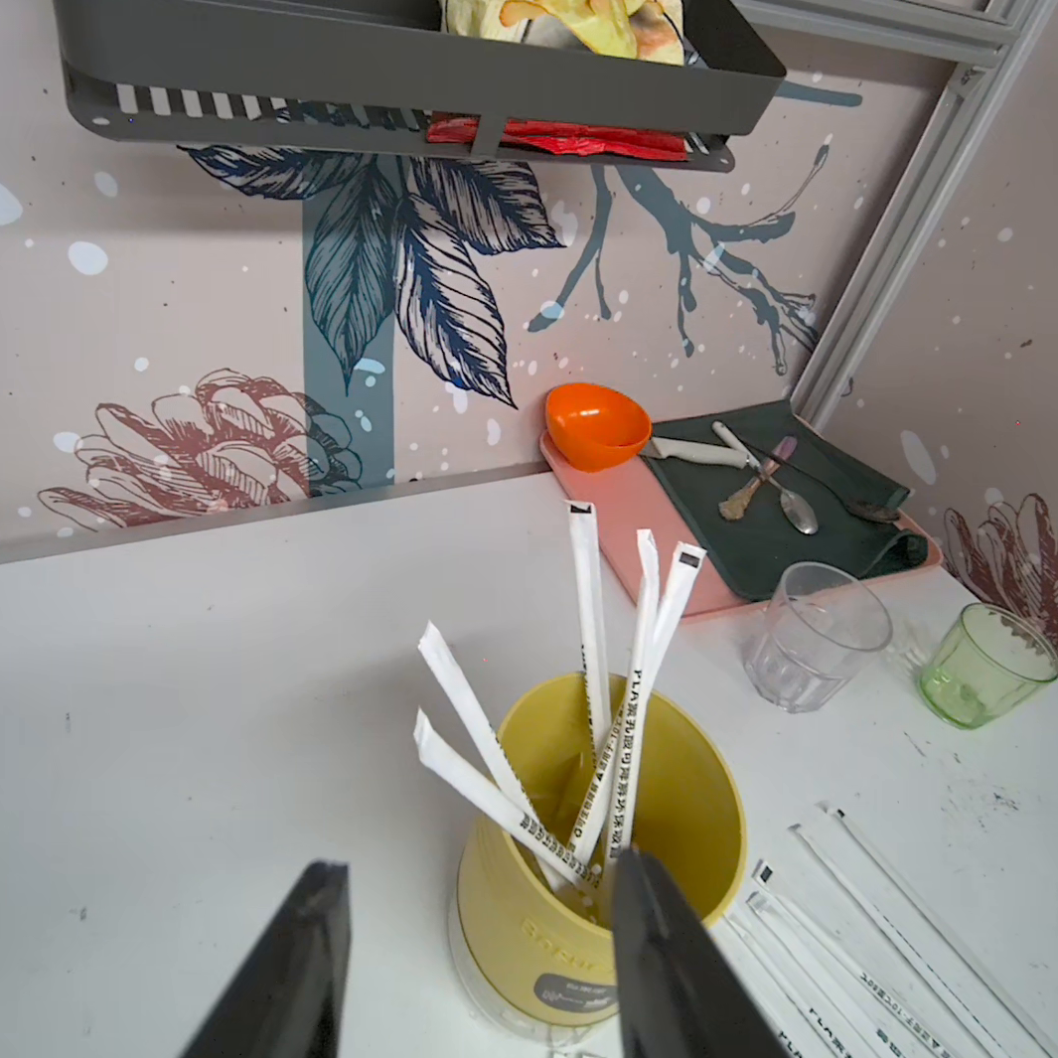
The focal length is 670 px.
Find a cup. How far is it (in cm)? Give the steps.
Pixel: (830, 597)
Endpoints: (782, 707), (852, 576)
Size in the image = √((852 − 782)² + (707 − 576)²) = 149 px
True size ≈ 11.3 cm
Depth = focal length × true size ÷ size in the image = 670 × 11.3 ÷ 149 = 50.8 cm
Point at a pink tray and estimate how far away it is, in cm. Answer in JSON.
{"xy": [631, 502], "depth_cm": 70.1}
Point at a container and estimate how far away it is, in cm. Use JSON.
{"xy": [538, 949], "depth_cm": 27.8}
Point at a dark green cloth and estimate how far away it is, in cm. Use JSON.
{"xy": [750, 547], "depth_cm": 67.6}
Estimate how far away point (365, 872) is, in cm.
40.0
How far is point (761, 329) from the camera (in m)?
0.84
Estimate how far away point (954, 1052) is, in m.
0.38
